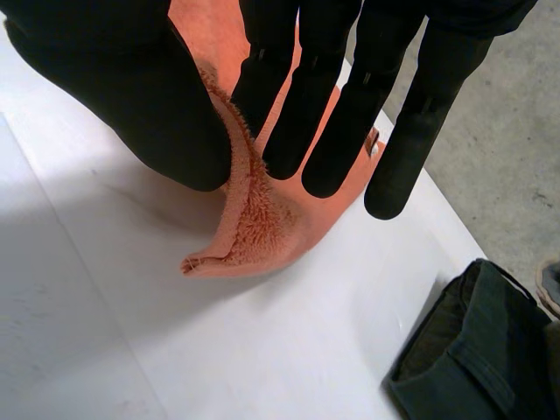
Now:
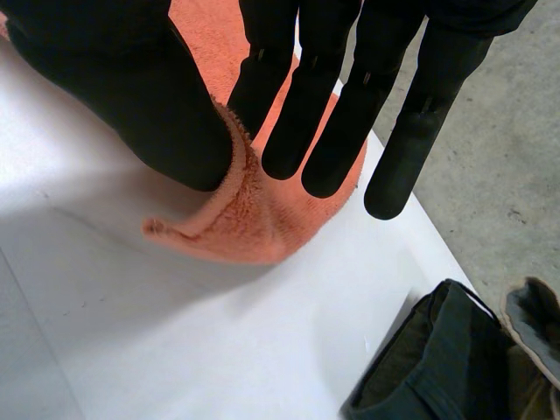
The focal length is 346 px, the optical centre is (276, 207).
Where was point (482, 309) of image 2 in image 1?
[516, 287]
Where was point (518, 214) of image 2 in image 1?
[543, 198]
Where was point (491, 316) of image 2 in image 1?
[525, 294]
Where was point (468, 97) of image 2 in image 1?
[487, 81]
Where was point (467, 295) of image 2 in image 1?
[500, 273]
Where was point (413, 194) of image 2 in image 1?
[433, 182]
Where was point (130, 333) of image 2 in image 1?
[181, 303]
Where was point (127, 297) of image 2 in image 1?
[175, 270]
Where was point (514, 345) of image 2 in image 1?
[550, 322]
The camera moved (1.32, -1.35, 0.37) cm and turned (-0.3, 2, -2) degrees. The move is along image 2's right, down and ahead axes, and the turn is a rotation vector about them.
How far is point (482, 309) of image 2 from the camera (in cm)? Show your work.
In image 1: (516, 287)
Lens distortion: small
Without the rotation = (516, 287) rotated by (0.3, -2, 2) degrees = (495, 291)
Parallax in y = 291 - 309 = -18 px
Pixels from centre = 291 - 207 = 84 px
Depth = (focal length × move down - pixels from centre × move ahead) / parallax = (346 × (-1.35) - 84 × 0.37) / (-18) = (-467.1 - 31.08) / (-18) = -498.18 / (-18) = 27.7 cm
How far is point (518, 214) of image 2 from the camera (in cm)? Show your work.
In image 1: (543, 198)
Lens distortion: small
Without the rotation = (543, 198) rotated by (0.3, -2, 2) degrees = (524, 205)
Parallax in y = 205 - 214 = -9 px, too small to triangulate
Depth ≈ 50.4 cm
